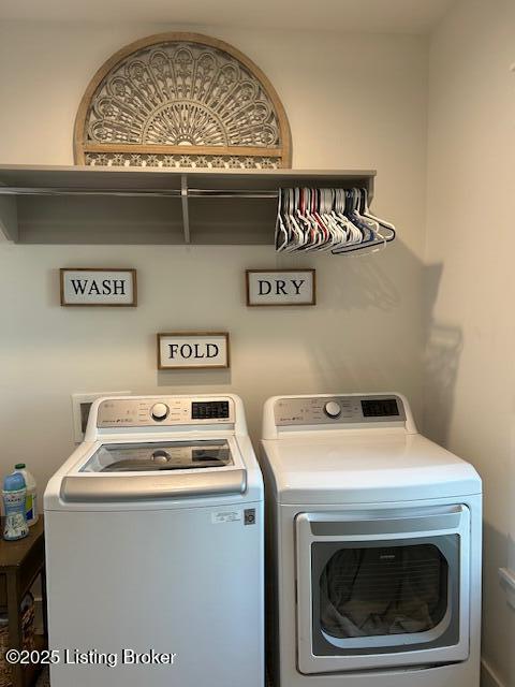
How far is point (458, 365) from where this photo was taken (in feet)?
6.06

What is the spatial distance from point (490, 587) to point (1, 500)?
1.93 m

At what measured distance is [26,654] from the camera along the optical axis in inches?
64.6

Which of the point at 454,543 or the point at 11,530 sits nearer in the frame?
the point at 454,543

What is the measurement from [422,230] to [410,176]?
238 millimetres

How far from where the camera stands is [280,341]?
209 cm

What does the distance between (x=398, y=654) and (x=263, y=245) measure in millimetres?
1541

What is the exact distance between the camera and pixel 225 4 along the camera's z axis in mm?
1824

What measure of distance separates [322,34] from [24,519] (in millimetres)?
2260

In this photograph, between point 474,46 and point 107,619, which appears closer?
point 107,619

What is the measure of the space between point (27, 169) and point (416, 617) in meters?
1.93

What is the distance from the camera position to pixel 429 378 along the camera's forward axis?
210 cm

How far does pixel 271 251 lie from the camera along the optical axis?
205 cm

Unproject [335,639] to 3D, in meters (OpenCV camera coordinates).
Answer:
(0.24, 0.89, 1.44)

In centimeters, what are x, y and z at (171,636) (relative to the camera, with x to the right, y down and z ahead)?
(-24, 83, 135)

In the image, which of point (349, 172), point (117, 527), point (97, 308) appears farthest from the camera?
point (97, 308)

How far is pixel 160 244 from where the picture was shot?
2008 mm

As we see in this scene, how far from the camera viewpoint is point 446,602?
1469 mm

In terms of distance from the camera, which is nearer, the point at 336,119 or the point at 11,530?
the point at 11,530

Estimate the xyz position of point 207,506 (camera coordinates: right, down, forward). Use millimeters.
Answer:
(-139, 452, 1323)

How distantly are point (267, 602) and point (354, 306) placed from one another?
49.0 inches

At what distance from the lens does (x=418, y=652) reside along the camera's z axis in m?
1.45

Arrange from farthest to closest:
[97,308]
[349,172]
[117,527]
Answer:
[97,308], [349,172], [117,527]
